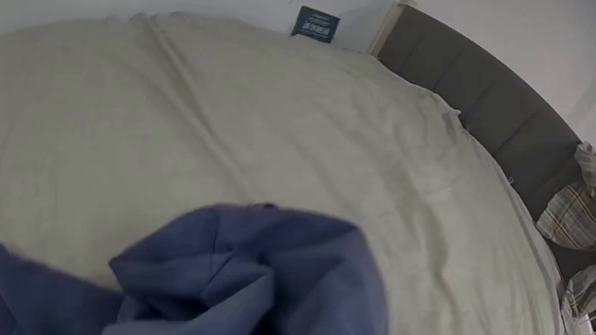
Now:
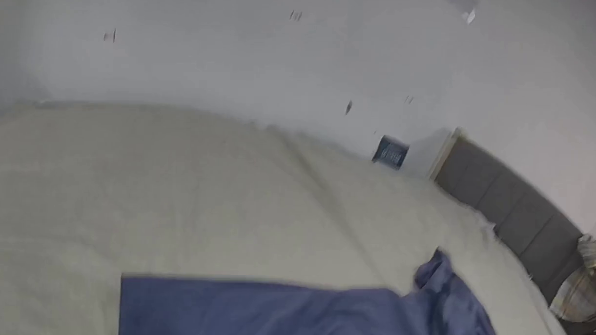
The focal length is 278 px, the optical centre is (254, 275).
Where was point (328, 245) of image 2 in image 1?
[135, 186]
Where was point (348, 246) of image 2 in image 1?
[185, 175]
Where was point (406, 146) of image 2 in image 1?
[335, 18]
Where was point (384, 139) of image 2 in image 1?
[304, 10]
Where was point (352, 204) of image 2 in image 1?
[225, 90]
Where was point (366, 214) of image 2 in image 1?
[249, 103]
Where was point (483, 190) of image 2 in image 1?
[443, 68]
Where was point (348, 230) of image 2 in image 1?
[195, 141]
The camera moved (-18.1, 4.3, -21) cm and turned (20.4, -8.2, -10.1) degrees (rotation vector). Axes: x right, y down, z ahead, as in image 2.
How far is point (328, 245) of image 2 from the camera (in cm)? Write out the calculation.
In image 1: (135, 186)
Lens distortion: too large to triangulate
Depth ≈ 44.5 cm
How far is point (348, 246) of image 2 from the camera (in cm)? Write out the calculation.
In image 1: (185, 175)
Lens distortion: too large to triangulate
Depth ≈ 46.2 cm
